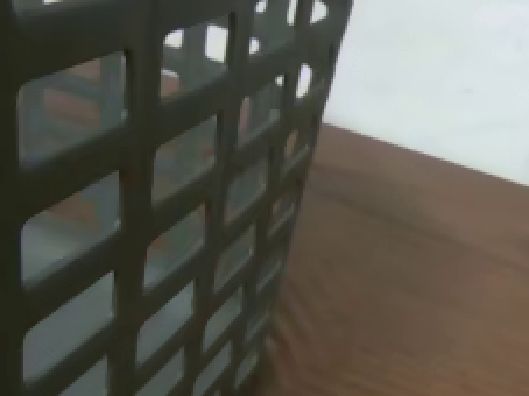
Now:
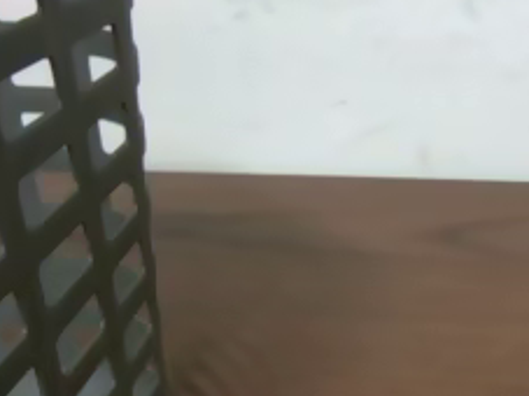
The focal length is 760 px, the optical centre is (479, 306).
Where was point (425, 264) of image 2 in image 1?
[513, 270]
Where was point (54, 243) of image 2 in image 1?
[245, 167]
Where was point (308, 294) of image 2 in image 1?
[397, 268]
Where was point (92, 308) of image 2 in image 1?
[249, 235]
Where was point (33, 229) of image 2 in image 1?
[236, 150]
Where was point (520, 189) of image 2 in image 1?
out of view
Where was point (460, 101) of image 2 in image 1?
out of view
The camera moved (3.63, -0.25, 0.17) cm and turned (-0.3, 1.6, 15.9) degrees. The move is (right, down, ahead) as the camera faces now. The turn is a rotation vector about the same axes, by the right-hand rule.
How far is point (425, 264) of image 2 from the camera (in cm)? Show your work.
Match in image 1: (513, 270)
Lens distortion: small
With the camera's turn undone = (513, 270) rotated by (0.3, -1.6, -15.9) degrees = (480, 261)
Parallax in x = 480 - 425 = 55 px
Pixels from centre = 480 - 479 = 1 px
Depth = (focal length * move right - pixels from centre * move ahead) / parallax = (760 * 3.63 - 1 * 0.17) / 55 = (2758.8 - 0.17) / 55 = 2758.63 / 55 = 50.2 cm
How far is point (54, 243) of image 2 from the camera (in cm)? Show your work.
Match in image 1: (245, 167)
Lens distortion: small
With the camera's turn undone = (245, 167) rotated by (0.3, -1.6, -15.9) degrees = (192, 235)
Parallax in x = 192 - 54 = 138 px
Pixels from centre = 192 - 479 = -287 px
Depth = (focal length * move right - pixels from centre * move ahead) / parallax = (760 * 3.63 - (-287) * 0.17) / 138 = (2758.8 - (-48.79)) / 138 = 2807.59 / 138 = 20.3 cm
